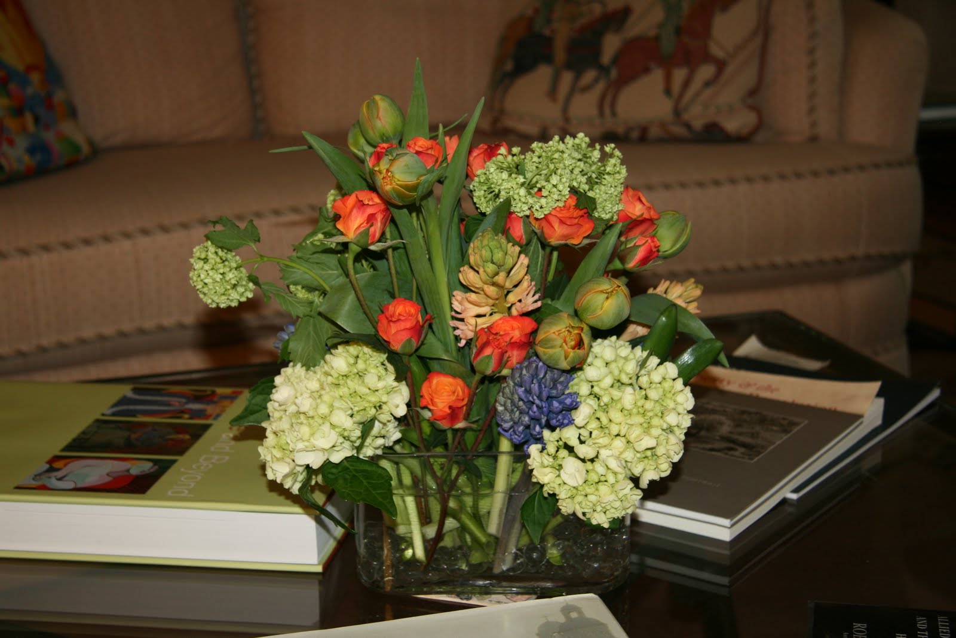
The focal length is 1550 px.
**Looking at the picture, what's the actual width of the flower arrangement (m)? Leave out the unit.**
0.368

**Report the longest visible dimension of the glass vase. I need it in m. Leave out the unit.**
0.209

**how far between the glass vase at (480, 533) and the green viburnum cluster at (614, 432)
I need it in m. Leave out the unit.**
0.157

